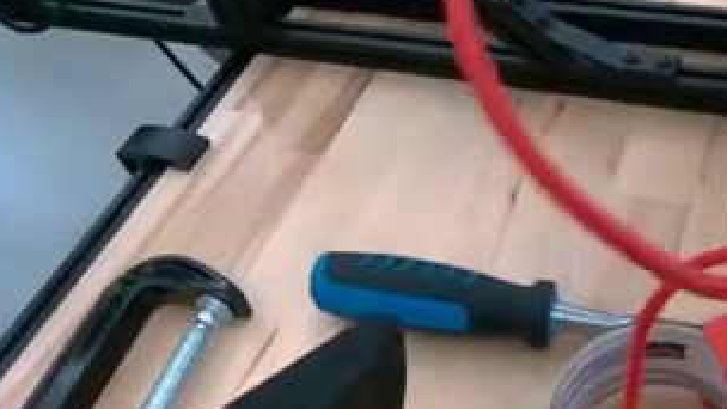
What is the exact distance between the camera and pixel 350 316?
38.4 centimetres

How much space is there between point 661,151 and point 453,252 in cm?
13.0

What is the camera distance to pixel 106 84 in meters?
2.003

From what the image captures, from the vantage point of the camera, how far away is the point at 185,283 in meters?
0.420

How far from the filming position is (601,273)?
0.374 meters

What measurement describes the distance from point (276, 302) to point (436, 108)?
0.513 ft

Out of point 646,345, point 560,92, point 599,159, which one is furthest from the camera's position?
point 560,92

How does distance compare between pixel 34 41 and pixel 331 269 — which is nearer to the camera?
pixel 331 269

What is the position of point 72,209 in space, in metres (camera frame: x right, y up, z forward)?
(-0.584, -0.011, 1.734)

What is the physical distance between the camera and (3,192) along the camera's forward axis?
1.831m

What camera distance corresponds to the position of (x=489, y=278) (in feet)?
1.177

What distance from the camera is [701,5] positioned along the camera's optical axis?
48.2 centimetres

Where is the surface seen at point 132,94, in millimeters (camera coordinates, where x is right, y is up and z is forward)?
(-526, 257, 1954)

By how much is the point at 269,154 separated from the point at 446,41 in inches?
5.14

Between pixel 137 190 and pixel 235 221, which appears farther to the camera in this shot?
pixel 137 190

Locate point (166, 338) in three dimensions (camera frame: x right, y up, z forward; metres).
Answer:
(-0.098, -0.069, 0.422)

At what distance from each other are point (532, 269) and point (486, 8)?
0.154 meters

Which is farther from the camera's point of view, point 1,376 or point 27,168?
point 27,168

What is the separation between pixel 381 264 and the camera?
1.232 feet

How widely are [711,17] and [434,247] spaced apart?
22.3 centimetres

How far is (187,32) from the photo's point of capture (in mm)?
587

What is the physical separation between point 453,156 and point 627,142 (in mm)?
101

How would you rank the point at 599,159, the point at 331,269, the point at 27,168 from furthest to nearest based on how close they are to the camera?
the point at 27,168 > the point at 599,159 > the point at 331,269
